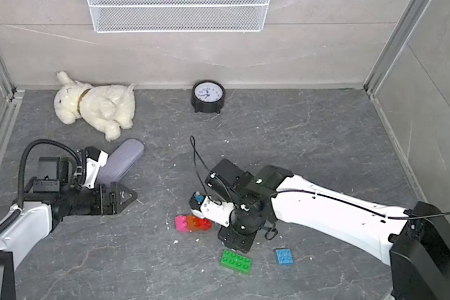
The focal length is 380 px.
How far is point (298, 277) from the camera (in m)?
0.859
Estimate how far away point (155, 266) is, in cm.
87.4
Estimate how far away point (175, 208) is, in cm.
96.4
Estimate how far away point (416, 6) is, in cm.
100.8
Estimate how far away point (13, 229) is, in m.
0.544
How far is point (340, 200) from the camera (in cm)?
53.4
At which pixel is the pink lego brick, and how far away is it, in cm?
(180, 223), 90.4 cm
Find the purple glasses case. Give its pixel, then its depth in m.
(120, 159), 1.019 m
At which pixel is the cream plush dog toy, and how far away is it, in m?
(108, 108), 1.032 m
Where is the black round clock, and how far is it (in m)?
(208, 96), 1.174 m
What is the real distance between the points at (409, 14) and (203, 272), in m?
0.873
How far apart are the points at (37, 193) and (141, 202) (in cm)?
34.3
